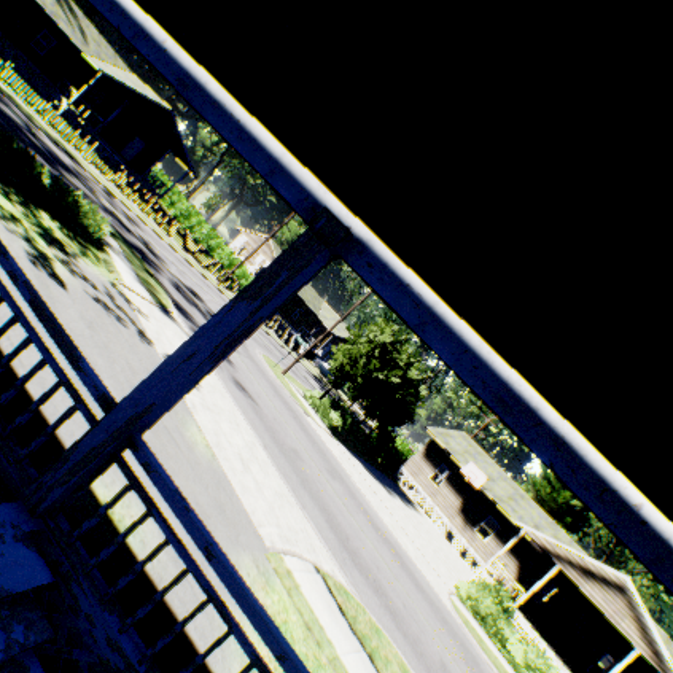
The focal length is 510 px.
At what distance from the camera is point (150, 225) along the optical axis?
32.5m

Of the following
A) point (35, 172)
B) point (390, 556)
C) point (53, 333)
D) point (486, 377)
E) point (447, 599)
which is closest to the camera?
point (486, 377)

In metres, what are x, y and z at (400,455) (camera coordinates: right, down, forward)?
(5.05, 9.56, 40.15)

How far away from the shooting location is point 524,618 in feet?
94.5

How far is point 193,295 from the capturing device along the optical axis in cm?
2587

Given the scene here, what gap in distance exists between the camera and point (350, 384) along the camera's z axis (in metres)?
32.7

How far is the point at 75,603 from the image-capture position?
145 inches

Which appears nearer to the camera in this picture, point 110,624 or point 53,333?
point 110,624

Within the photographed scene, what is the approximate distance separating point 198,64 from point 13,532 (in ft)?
13.6

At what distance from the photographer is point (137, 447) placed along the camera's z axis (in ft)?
12.8

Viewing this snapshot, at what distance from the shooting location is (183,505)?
3716mm

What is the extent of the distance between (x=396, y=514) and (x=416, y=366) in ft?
33.8

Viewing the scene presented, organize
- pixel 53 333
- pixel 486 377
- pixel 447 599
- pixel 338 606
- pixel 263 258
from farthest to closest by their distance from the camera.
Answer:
1. pixel 263 258
2. pixel 447 599
3. pixel 338 606
4. pixel 53 333
5. pixel 486 377

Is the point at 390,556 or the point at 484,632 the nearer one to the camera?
the point at 390,556

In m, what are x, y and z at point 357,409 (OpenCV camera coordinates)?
(2.61, 9.40, 64.30)

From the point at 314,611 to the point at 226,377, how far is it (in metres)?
10.1

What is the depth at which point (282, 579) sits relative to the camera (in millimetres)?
9106

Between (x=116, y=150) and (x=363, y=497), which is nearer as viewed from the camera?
(x=363, y=497)

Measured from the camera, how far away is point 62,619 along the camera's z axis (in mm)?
3729

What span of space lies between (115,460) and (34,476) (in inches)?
36.0

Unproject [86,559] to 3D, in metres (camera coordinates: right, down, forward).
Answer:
(-2.00, 1.78, 3.99)

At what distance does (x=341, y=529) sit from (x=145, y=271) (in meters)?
12.3

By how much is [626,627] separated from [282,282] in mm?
30678
